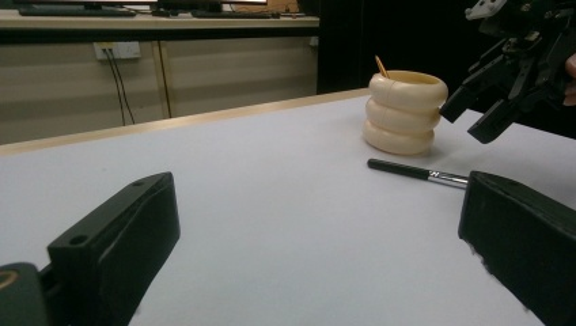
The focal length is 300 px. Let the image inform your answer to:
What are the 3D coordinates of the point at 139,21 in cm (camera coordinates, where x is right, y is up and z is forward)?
(-57.8, 55.2, 113.4)

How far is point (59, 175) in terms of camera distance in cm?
32.9

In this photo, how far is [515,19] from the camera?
0.912 feet

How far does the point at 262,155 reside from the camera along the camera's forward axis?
0.395 m

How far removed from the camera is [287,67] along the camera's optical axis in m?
1.816

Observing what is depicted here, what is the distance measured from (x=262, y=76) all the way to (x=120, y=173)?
1.501 m

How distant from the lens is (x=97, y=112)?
132.1 centimetres

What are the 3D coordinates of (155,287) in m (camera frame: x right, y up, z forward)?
(-0.095, -0.089, 0.211)

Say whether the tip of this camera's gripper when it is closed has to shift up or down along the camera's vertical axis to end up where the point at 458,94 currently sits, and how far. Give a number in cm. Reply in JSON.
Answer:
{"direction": "up", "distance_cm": 8.9}

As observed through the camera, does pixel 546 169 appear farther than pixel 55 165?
Yes

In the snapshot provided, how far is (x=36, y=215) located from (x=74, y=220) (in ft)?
0.126

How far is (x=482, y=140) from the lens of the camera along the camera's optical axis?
28.5cm

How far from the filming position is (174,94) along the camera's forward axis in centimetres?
151.0

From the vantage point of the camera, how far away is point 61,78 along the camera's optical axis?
3.942 feet

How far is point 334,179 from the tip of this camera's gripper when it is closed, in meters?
0.242

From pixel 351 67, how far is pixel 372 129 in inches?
50.20

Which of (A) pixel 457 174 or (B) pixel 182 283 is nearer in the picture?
(B) pixel 182 283

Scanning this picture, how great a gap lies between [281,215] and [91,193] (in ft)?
0.654

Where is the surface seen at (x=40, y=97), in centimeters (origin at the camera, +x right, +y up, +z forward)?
(-100.8, 27.0, 118.7)

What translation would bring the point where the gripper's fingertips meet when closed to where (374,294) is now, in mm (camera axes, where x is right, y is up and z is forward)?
(53, -88, 101)

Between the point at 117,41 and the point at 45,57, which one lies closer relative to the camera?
the point at 117,41

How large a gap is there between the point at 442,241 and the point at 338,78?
1423 millimetres

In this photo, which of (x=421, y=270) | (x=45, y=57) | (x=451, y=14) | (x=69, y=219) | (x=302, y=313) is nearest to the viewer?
(x=302, y=313)

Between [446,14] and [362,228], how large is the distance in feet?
3.754

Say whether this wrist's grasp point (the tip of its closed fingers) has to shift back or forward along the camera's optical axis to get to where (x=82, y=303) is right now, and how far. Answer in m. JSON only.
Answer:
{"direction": "back", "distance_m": 0.059}

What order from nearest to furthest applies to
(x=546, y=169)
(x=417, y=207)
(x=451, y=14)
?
1. (x=417, y=207)
2. (x=546, y=169)
3. (x=451, y=14)

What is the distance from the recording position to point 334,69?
1.545m
